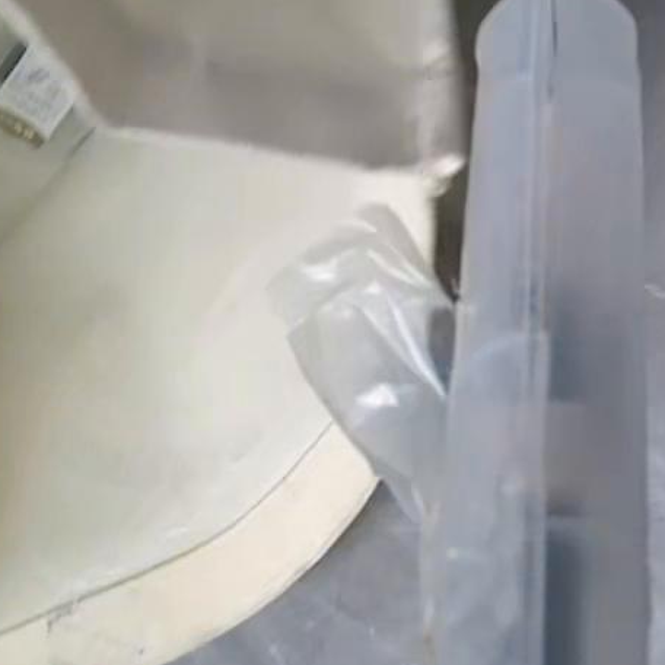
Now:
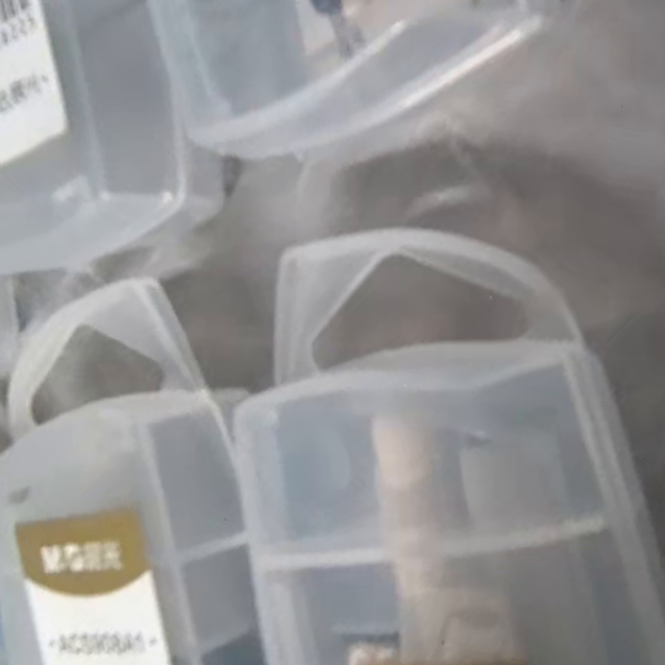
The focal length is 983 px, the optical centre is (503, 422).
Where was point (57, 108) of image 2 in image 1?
out of view
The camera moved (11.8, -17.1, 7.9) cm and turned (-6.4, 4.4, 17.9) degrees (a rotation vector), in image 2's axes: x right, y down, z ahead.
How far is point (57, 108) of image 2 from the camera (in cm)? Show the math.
Same point in image 1: out of view, so can't triangulate
Depth: about 10.8 cm
